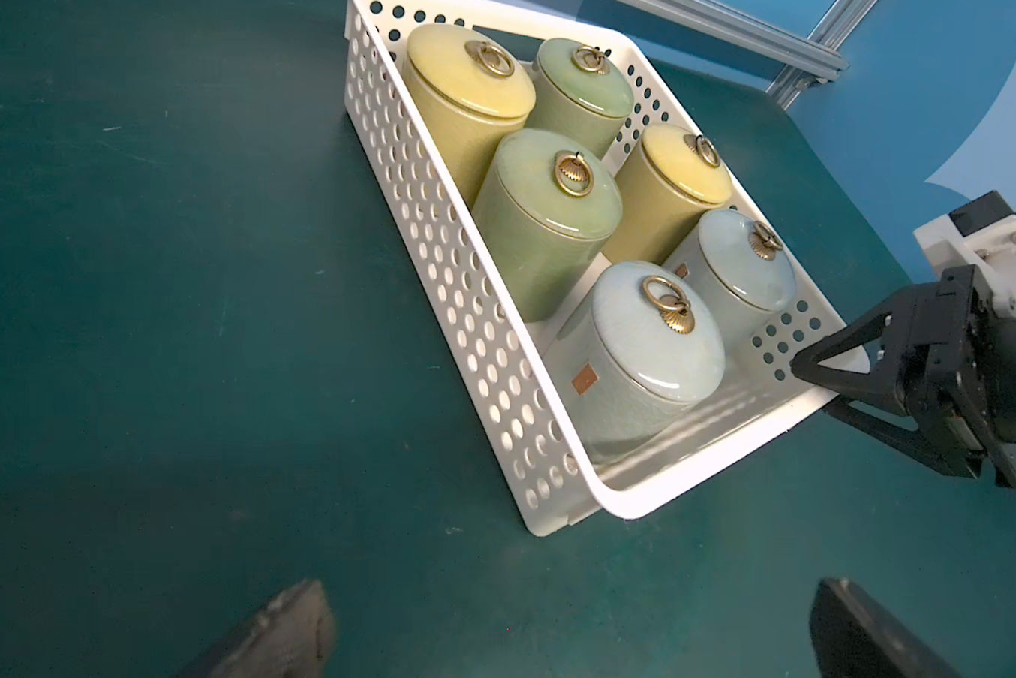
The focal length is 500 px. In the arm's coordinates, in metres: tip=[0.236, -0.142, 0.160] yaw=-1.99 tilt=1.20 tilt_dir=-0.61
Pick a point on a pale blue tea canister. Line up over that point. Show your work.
Pale blue tea canister: at (742, 275)
Where the gripper would land: (407, 669)
Gap right in the image ~ 0.143 m
Gap up in the image ~ 0.180 m
Image right, in the arm's axes = (cos(yaw), sin(yaw)) = (cos(-1.99), sin(-1.99)) = (-0.407, -0.913)
Image up, in the arm's axes = (-sin(yaw), cos(yaw)) = (0.913, -0.407)
Move = gap right * image right + gap up * image up = 0.143 * (-0.407, -0.913) + 0.180 * (0.913, -0.407) = (0.106, -0.204) m
New position = tip + move = (0.236, -0.142) + (0.106, -0.204) = (0.342, -0.346) m
Length of the move = sqrt(0.106**2 + (-0.204)**2) = 0.230 m
Lined up before the move (within 0.02 m)? 0.230 >= 0.02, so no
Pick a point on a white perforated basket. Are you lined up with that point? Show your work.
White perforated basket: at (455, 283)
Where the gripper would land: (407, 669)
Gap right in the image ~ -0.015 m, ignoring height (the point only appears right of the landing spot because of the viewpoint)
Gap up in the image ~ 0.149 m
Image right, in the arm's axes = (cos(yaw), sin(yaw)) = (cos(-1.99), sin(-1.99)) = (-0.407, -0.913)
Image up, in the arm's axes = (-sin(yaw), cos(yaw)) = (0.913, -0.407)
Move = gap right * image right + gap up * image up = -0.015 * (-0.407, -0.913) + 0.149 * (0.913, -0.407) = (0.142, -0.047) m
New position = tip + move = (0.236, -0.142) + (0.142, -0.047) = (0.378, -0.189) m
Length of the move = sqrt(0.142**2 + (-0.047)**2) = 0.150 m
Lined up (within 0.02 m)? 0.150 >= 0.02, so no
